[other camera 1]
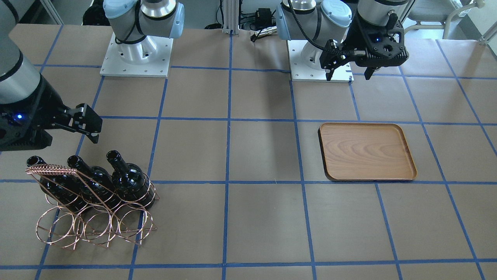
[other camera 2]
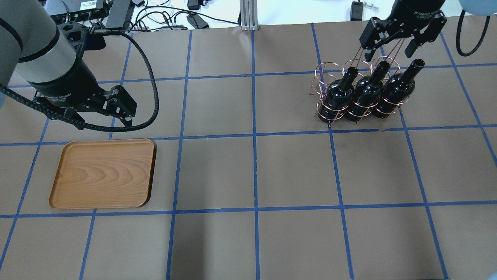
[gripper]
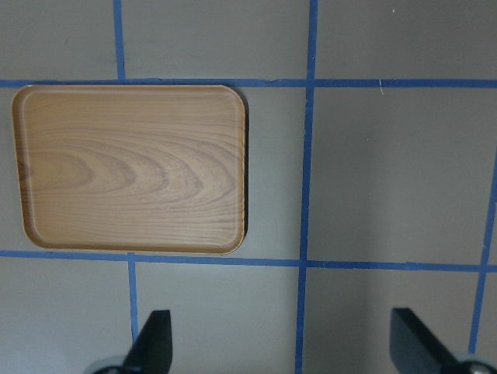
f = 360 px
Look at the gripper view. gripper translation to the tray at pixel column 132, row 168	Left by 0.171 meters, up by 0.050 meters and forward by 0.331 meters
